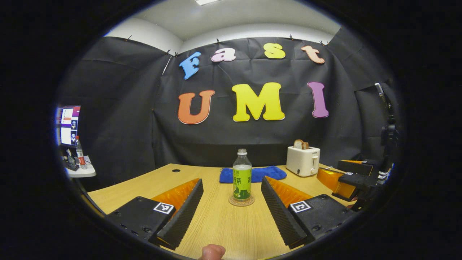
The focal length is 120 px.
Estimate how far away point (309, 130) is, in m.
0.655
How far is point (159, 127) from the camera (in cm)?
80.6
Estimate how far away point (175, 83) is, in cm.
84.5
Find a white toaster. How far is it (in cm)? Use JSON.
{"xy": [302, 164], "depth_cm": 45.4}
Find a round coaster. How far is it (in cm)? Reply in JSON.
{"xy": [238, 203], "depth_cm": 29.6}
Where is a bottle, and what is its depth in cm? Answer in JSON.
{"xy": [241, 165], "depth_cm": 31.1}
